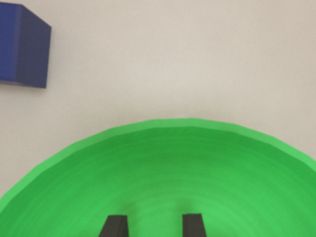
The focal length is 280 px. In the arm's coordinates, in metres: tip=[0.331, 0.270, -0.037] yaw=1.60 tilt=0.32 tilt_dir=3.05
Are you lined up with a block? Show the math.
Block: at (3, 44)
Spot straight below the gripper: (158, 208)
Error right in the image ≈ -0.056 m
Error up in the image ≈ 0.074 m
Image right, in the arm's axes = (cos(yaw), sin(yaw)) = (cos(1.60), sin(1.60)) = (-0.029, 1.000)
Image up, in the arm's axes = (-sin(yaw), cos(yaw)) = (-1.000, -0.029)
Move = error right × image right + error up × image up = -0.056 × (-0.029, 1.000) + 0.074 × (-1.000, -0.029) = (-0.072, -0.058) m
Target = tip + move = (0.331, 0.270) + (-0.072, -0.058) = (0.259, 0.212) m
Distance to move = √((-0.072)² + (-0.058)²) = 0.092 m
Lined up (within 0.02 m)? 0.092 ≥ 0.02, so no
